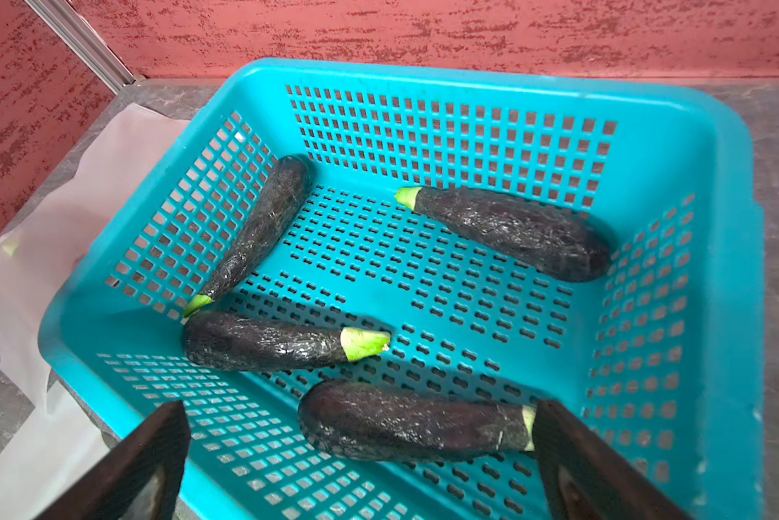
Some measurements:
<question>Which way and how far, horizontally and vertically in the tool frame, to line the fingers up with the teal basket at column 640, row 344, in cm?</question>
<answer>Right 13.4 cm and down 4.3 cm</answer>
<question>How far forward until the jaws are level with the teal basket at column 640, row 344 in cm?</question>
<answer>7.1 cm</answer>
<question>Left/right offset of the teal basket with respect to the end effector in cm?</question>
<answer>Right 13.4 cm</answer>
